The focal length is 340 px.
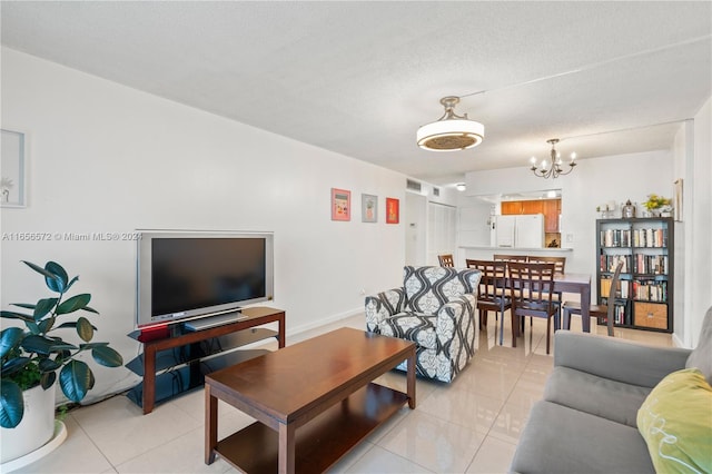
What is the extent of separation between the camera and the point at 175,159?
2928 mm

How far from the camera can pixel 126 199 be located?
2.64 meters

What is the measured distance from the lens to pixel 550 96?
276 cm

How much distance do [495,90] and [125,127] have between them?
9.47 feet

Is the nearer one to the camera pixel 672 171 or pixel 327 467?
pixel 327 467

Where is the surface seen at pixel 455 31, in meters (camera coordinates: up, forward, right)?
(1.14, 1.89, 0.55)

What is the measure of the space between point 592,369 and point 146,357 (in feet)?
8.89

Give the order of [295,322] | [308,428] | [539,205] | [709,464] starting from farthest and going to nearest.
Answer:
1. [539,205]
2. [295,322]
3. [308,428]
4. [709,464]

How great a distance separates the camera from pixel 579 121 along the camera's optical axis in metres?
3.37

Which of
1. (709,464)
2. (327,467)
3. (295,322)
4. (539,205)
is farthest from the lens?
(539,205)

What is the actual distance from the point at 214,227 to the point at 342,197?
77.6 inches

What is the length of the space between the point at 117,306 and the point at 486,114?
11.5 feet

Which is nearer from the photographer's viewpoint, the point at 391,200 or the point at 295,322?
the point at 295,322

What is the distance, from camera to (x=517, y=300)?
370cm

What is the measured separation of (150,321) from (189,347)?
1.49 feet

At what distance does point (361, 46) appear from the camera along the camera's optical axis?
2.03m

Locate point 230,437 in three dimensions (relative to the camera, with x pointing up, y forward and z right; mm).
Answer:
(-1107, 1872, -690)

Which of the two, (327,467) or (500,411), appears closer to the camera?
(327,467)

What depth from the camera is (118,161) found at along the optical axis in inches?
102

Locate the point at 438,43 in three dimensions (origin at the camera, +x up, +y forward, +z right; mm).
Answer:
(1141, 2008, 490)

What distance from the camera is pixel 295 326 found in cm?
404

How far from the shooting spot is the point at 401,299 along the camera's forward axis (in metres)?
3.35

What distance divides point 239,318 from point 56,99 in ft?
6.57
